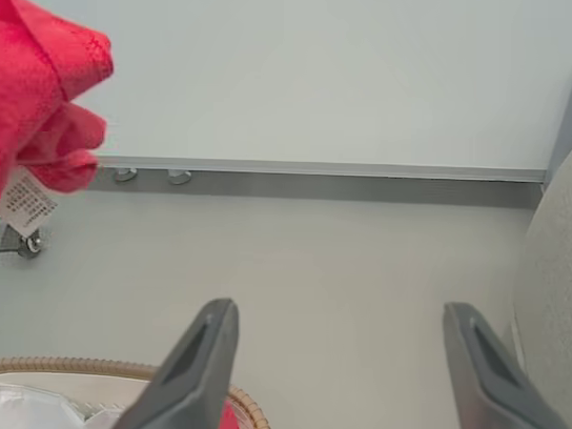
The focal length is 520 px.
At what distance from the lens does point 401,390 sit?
0.538 metres

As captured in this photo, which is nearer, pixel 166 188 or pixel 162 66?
pixel 162 66

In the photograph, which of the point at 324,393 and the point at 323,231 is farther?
the point at 323,231

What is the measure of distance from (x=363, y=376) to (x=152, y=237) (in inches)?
15.15

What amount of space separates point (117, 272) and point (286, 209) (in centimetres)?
26.0

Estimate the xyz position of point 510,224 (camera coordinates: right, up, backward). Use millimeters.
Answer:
(321, -14, -721)

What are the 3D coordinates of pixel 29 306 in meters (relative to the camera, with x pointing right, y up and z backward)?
(-0.338, -0.123, -0.693)

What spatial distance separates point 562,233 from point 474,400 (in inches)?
12.87

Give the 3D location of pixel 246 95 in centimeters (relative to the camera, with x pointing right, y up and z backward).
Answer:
(-5.0, 15.4, -70.0)

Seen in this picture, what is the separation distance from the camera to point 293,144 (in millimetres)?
734

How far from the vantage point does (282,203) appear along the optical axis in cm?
81.0

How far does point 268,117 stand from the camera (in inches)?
28.15

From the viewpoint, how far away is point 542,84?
0.621 m

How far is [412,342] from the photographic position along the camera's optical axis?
1.920 feet

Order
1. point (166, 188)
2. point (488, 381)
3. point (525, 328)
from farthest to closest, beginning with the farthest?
point (166, 188)
point (525, 328)
point (488, 381)

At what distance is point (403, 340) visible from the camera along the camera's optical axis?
0.589 m

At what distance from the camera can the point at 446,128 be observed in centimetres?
67.8

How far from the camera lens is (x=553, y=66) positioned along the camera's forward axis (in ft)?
1.985

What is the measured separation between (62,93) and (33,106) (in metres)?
0.011

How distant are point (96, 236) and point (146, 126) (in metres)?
0.181

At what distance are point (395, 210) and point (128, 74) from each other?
0.412 metres

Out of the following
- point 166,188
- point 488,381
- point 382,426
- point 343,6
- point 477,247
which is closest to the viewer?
point 488,381
